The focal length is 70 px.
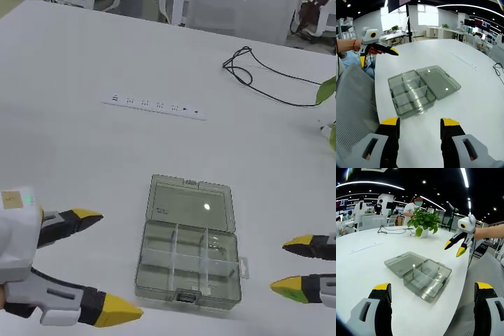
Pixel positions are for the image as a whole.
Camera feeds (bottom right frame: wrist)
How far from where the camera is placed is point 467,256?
53.4 centimetres

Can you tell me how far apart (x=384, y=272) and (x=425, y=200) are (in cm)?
586.5

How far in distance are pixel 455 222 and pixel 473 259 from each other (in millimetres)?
3551

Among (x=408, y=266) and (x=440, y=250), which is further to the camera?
(x=440, y=250)

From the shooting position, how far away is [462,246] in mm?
273

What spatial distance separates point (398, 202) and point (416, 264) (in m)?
5.97

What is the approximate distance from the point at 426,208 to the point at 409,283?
19.767ft

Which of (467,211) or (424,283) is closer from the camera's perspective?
(424,283)

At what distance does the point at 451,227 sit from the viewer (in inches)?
79.15

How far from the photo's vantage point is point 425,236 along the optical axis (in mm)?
788

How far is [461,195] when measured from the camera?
8.854ft

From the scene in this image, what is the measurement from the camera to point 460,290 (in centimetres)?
22.9

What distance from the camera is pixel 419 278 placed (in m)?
0.26

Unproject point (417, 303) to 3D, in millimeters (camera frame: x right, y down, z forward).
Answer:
(-14, 151, 180)

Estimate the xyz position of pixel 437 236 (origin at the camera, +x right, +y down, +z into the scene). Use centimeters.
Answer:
(24.5, -22.5, 100.1)

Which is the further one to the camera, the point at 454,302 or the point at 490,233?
the point at 490,233

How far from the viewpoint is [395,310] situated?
0.486ft
